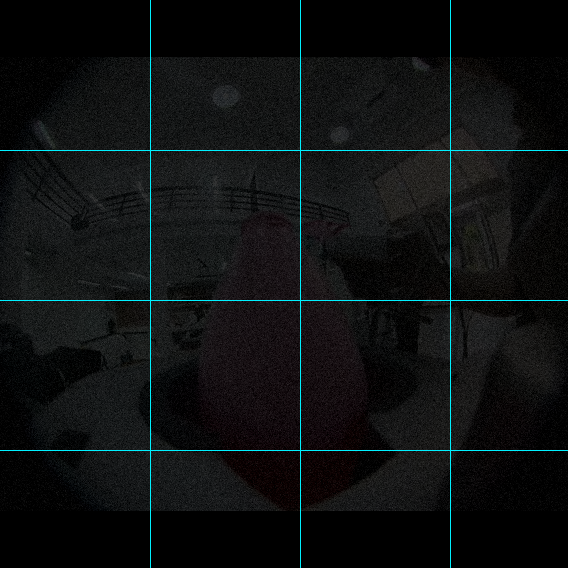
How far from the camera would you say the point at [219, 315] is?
63 millimetres
